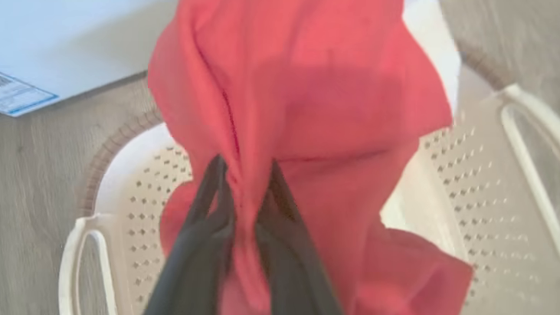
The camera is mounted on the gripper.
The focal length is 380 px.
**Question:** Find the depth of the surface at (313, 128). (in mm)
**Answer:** about 98 millimetres

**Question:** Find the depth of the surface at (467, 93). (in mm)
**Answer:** about 247 millimetres

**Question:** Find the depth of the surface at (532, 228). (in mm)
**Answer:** about 239 millimetres

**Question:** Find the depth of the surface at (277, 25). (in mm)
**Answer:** about 82 millimetres

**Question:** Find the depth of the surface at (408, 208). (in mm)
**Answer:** about 356 millimetres

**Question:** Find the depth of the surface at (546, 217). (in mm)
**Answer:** about 225 millimetres

